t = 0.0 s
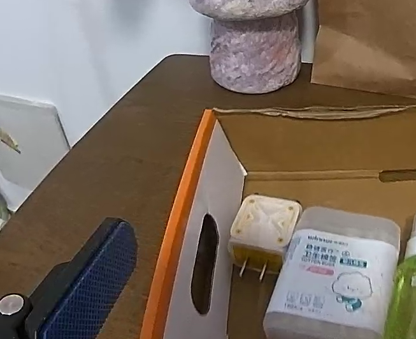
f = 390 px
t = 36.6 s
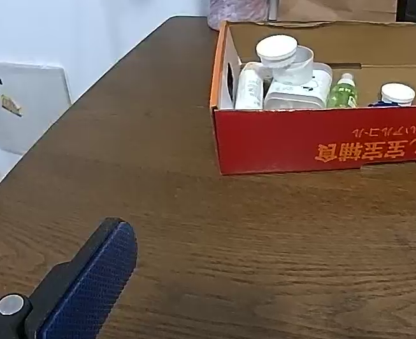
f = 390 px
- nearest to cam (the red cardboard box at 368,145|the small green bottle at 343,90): The red cardboard box
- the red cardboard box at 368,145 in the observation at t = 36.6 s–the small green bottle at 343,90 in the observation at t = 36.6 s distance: 9 cm
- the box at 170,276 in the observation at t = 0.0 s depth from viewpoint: 19 cm
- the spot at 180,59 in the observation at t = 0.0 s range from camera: 53 cm
